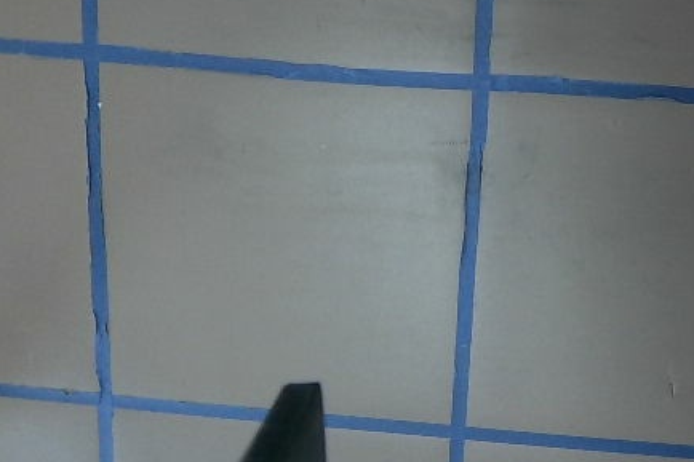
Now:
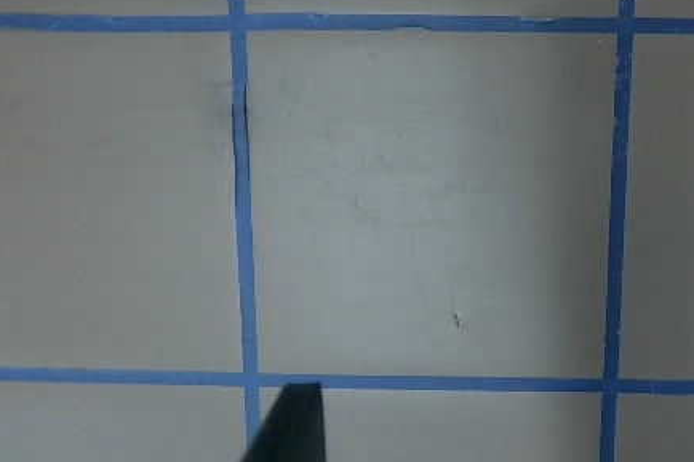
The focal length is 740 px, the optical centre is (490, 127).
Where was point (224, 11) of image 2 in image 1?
[469, 70]
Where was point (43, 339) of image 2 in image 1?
[253, 380]
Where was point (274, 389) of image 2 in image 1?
[479, 442]
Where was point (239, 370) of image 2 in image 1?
[446, 422]
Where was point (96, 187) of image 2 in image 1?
[321, 236]
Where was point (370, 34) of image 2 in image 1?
[616, 102]
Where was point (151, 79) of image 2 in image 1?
[387, 133]
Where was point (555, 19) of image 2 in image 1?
out of view
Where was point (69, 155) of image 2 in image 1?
[297, 203]
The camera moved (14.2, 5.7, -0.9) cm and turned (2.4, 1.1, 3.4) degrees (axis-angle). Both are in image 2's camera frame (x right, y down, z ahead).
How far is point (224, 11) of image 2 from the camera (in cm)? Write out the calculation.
In image 1: (469, 70)
Lens distortion: small
Without the rotation = (469, 70) rotated by (-2.4, -1.1, -3.4) degrees = (452, 103)
Disparity in x = 452 - 224 = 228 px
Pixels from centre = 452 - 490 = -38 px
Depth = (focal length * move right - pixels from centre * move ahead) / disparity = (740 * 14.2 - (-38) * (-0.9)) / 228 = (10508 - 34.2) / 228 = 10473.8 / 228 = 45.9 cm
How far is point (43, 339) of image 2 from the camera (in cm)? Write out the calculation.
In image 1: (253, 380)
Lens distortion: small
Without the rotation = (253, 380) rotated by (-2.4, -1.1, -3.4) degrees = (250, 431)
Disparity in x = 250 - 43 = 207 px
Pixels from centre = 250 - 490 = -240 px
Depth = (focal length * move right - pixels from centre * move ahead) / disparity = (740 * 14.2 - (-240) * (-0.9)) / 207 = (10508 - 216) / 207 = 10292 / 207 = 49.7 cm
